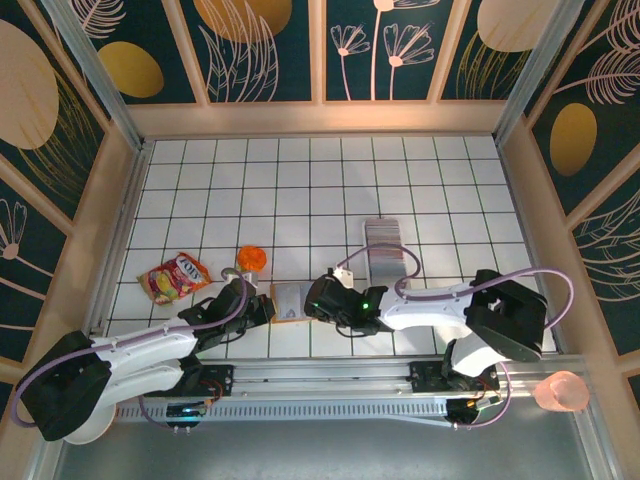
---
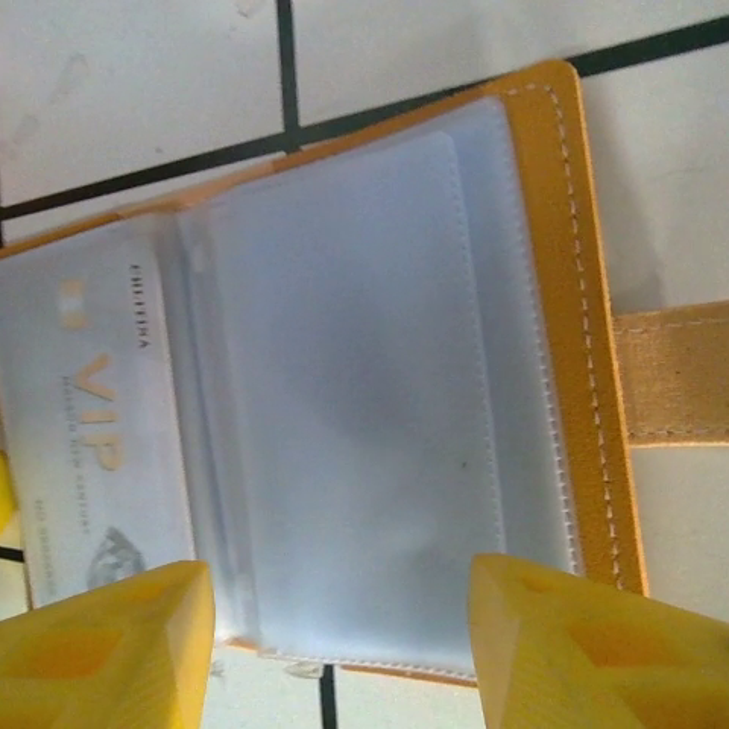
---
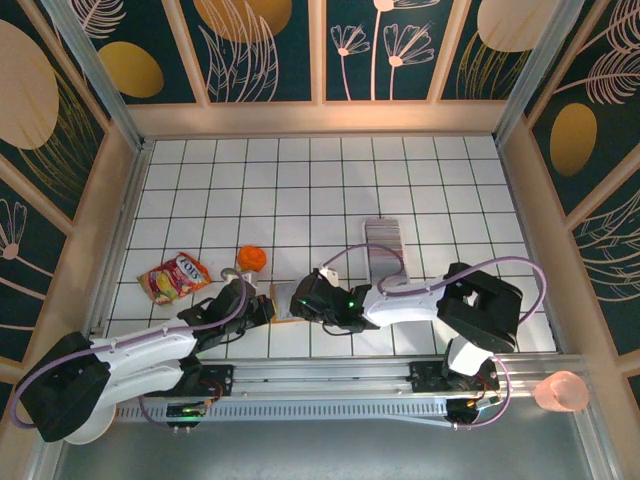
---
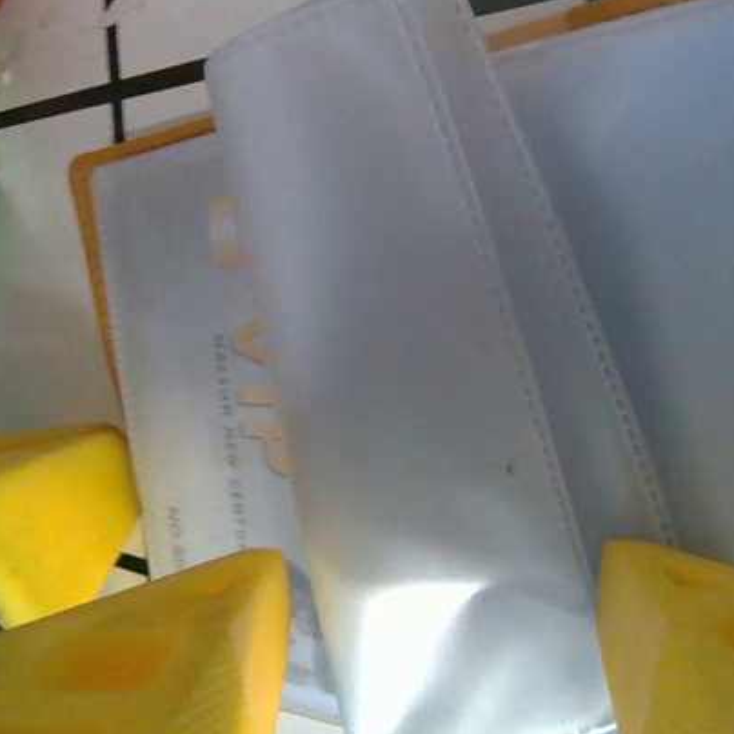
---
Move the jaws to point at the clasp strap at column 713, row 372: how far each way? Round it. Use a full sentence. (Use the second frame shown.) Aligning the claw with the clasp strap at column 713, row 372 in the gripper's own frame takes 2 in to the right and 1 in up.
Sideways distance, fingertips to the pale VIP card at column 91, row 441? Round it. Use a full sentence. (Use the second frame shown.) Compared with the fingertips, the pale VIP card at column 91, row 441 sits off to the side by 2 in to the left.
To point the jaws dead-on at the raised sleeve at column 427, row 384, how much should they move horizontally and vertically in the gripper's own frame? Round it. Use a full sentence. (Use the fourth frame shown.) To aim the arm at the raised sleeve at column 427, row 384, jog it 0 in to the left and 1 in up.
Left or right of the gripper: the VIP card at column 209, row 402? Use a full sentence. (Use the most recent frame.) Relative to my fingers, the VIP card at column 209, row 402 is on my left.
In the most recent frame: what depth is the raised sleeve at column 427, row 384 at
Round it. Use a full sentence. The raised sleeve at column 427, row 384 lies at roughly 3 in from the camera.
